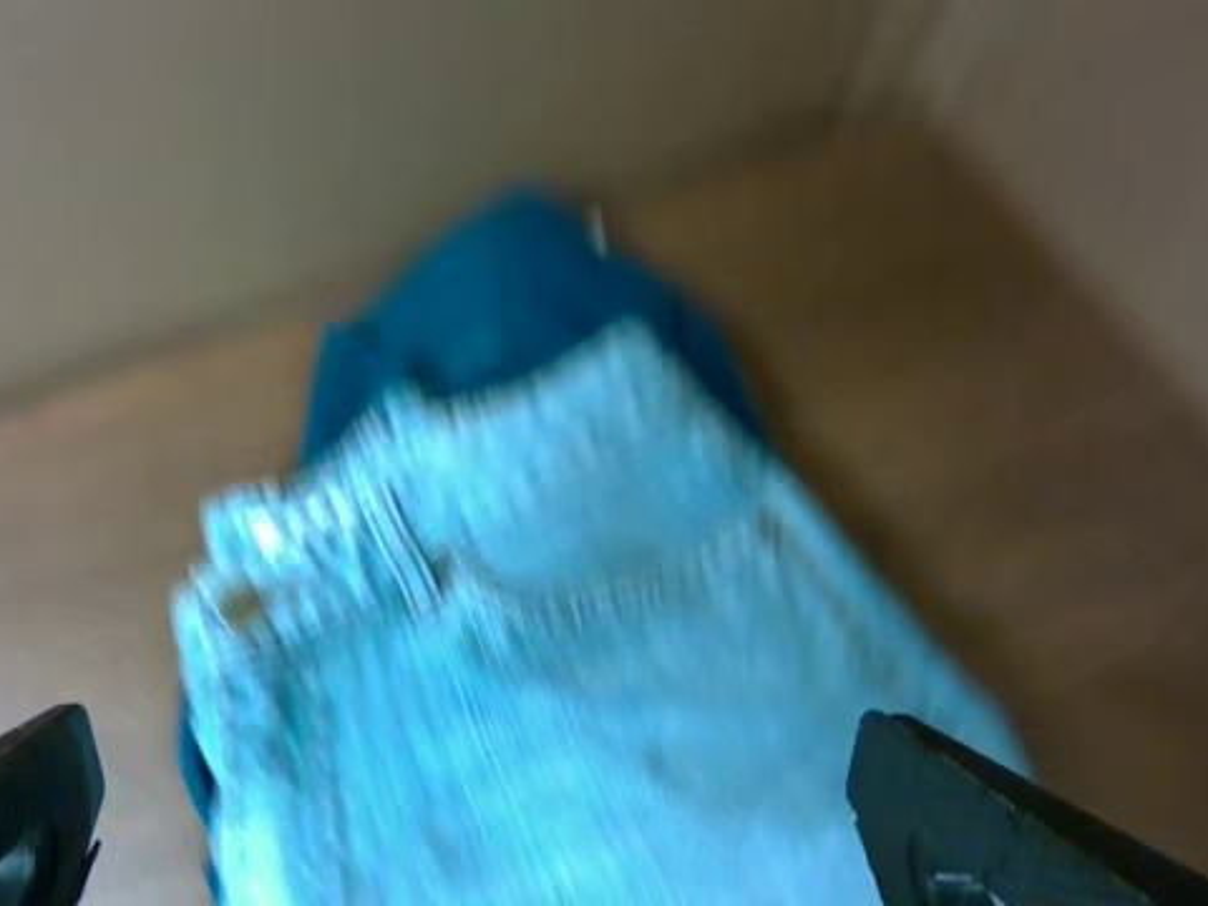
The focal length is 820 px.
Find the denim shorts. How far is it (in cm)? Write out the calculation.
Location: (547, 640)
Opposite edges: (174, 612), (907, 612)
Size in pixels = 907 - 174 = 733 px
Physical size ≈ 27.3 cm
Distance = focal length * physical size / size in pixels = 820 * 27.3 / 733 = 30.5 cm
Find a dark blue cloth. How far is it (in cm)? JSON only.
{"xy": [509, 290], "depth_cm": 35.4}
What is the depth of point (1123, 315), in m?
0.351
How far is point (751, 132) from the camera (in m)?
0.417
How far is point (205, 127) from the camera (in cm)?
31.4
